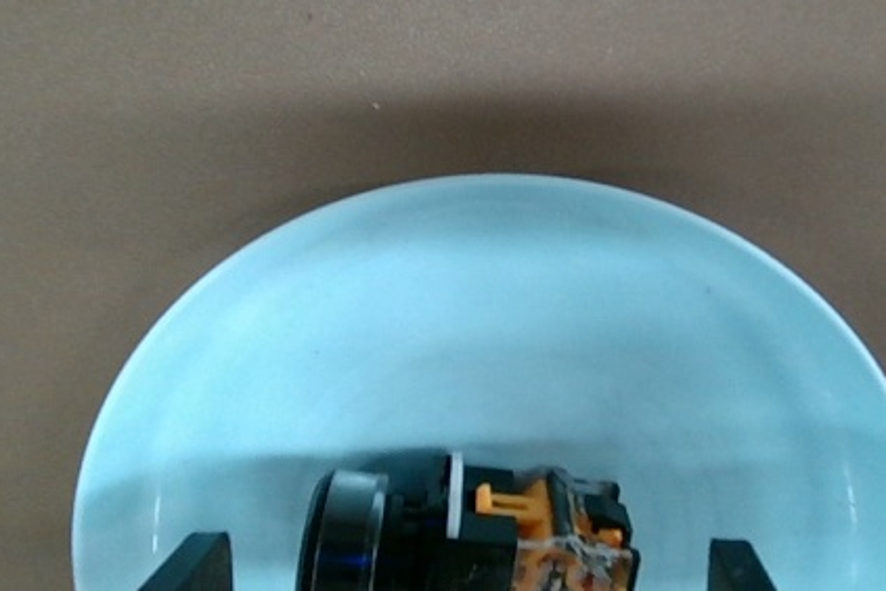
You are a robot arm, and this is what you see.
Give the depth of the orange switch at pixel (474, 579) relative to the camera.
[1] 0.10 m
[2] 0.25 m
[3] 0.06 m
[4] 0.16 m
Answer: 4
